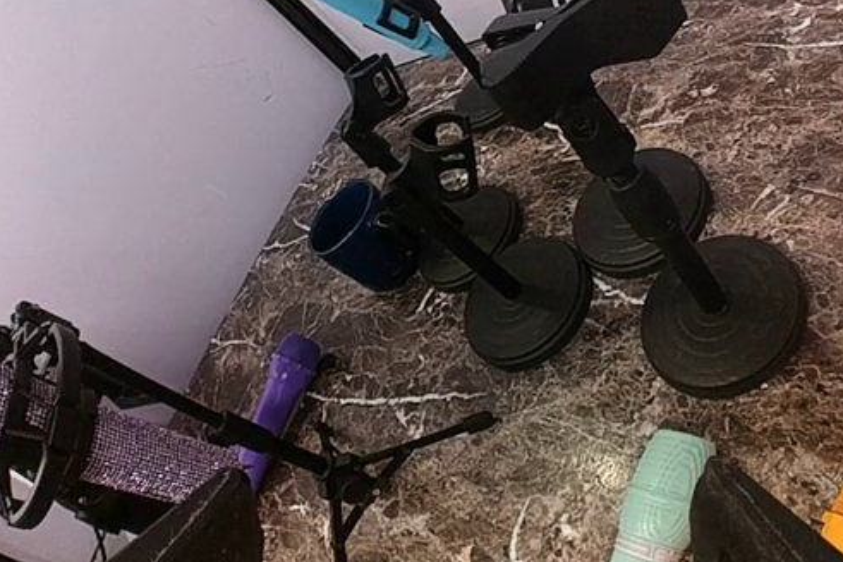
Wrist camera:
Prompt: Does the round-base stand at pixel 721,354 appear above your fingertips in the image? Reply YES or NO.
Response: YES

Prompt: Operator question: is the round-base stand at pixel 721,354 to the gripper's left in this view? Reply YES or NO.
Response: NO

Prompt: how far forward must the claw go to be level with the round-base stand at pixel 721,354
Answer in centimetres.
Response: ~18.7 centimetres

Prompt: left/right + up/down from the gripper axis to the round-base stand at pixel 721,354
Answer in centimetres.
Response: 14.3 centimetres to the right, then 12.7 centimetres down

